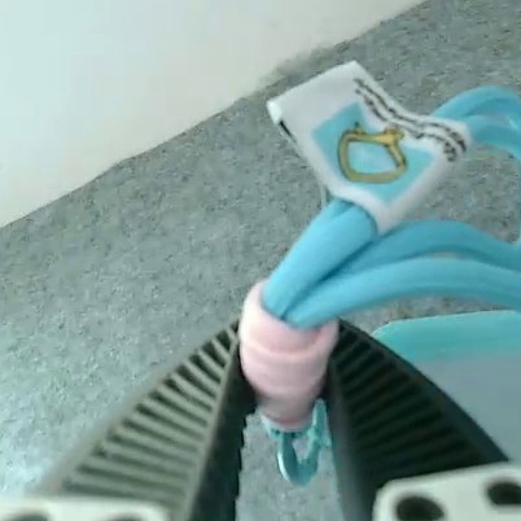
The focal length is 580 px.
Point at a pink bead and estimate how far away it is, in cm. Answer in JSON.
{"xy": [284, 359], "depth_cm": 10.3}
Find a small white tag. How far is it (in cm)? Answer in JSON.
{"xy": [379, 154], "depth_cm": 10.2}
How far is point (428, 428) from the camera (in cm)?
9.1
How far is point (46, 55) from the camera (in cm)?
39.5
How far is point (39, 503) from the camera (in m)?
0.075
